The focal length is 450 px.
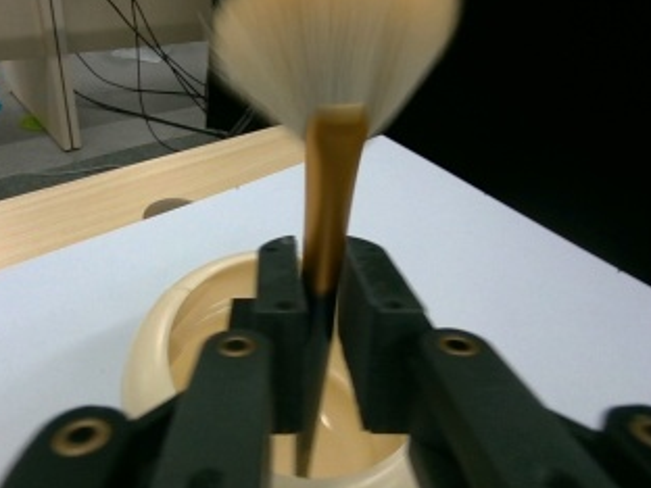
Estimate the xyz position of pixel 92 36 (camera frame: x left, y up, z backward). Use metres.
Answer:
(0.751, 0.672, -1.392)

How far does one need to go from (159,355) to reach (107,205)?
10.52 inches

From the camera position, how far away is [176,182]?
1.288 feet

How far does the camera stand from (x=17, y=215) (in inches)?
12.55

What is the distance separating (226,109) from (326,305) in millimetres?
1512

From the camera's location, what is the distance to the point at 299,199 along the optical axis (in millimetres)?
376

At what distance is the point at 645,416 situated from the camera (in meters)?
0.065

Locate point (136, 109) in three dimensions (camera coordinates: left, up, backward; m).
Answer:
(0.808, 0.577, -1.868)

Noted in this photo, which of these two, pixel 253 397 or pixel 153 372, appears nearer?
pixel 253 397

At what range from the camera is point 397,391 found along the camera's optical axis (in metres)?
0.082

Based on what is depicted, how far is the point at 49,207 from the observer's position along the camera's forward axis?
1.091ft

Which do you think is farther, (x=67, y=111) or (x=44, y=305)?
(x=67, y=111)

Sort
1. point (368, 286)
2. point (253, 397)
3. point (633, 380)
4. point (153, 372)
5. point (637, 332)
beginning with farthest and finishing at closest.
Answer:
point (637, 332) > point (633, 380) > point (153, 372) > point (368, 286) > point (253, 397)

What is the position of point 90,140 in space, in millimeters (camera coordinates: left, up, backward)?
(882, 389, -1623)

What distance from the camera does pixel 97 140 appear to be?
163.2 centimetres

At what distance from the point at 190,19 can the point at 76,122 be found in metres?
0.545

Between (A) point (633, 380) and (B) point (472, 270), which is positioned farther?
(B) point (472, 270)

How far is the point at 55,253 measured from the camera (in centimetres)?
27.0

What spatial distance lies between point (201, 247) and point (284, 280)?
22.6 centimetres

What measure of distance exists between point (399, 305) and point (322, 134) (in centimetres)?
3.3

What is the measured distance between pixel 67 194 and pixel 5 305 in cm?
14.2

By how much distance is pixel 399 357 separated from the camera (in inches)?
3.16

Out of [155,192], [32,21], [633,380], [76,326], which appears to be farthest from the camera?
[32,21]
